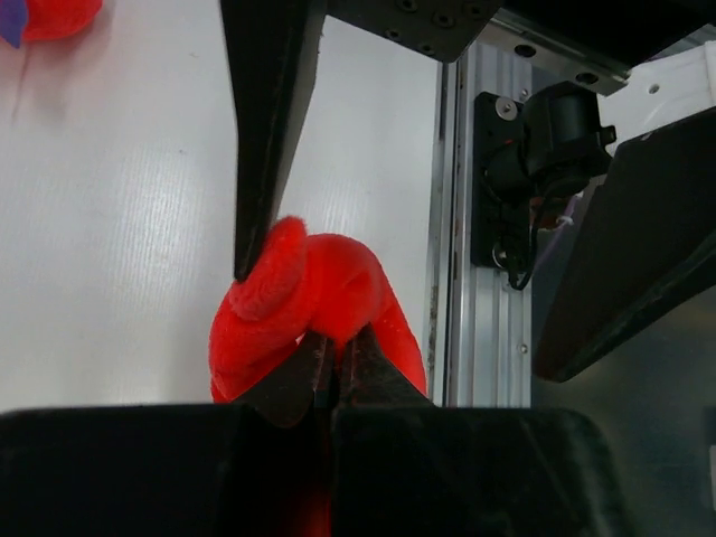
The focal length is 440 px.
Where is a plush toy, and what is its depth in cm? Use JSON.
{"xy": [26, 19], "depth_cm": 27.8}
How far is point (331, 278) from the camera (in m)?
0.12
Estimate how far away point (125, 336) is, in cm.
33.2
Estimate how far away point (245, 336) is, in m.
0.12
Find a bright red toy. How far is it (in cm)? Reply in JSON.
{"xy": [321, 284], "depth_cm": 12.0}
